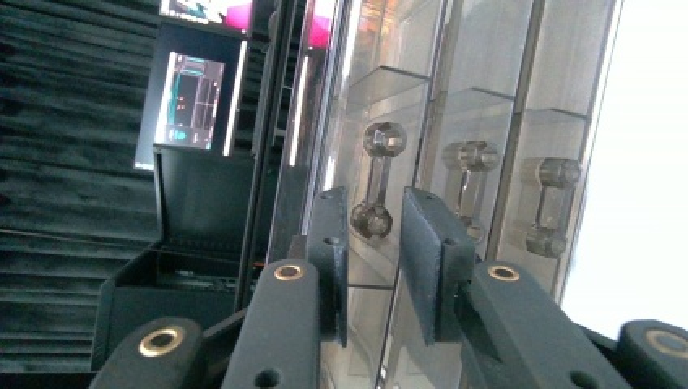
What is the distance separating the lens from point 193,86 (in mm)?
1466

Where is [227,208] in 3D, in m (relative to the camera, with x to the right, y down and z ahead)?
(-0.465, 0.055, 1.410)

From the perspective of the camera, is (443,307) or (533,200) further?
(533,200)

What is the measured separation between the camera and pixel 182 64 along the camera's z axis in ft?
4.76

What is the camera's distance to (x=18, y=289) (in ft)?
5.31

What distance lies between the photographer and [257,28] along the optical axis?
1503mm

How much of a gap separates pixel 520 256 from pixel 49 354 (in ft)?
7.40

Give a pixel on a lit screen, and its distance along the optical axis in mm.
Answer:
[195,98], 1471 mm

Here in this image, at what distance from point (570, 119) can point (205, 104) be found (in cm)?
154.9

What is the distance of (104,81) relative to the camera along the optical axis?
62.88 inches

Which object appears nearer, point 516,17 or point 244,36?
point 516,17

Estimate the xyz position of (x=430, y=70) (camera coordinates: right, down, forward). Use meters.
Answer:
(0.023, -0.033, 0.094)

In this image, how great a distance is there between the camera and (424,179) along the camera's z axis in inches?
3.83

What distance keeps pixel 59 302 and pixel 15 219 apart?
428mm

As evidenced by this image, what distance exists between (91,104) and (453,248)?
1971 mm

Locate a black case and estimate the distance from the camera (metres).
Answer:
(187, 243), 1.448 metres

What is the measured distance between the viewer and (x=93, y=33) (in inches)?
61.69

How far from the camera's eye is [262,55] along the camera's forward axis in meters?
1.58

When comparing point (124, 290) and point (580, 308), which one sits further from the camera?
point (124, 290)
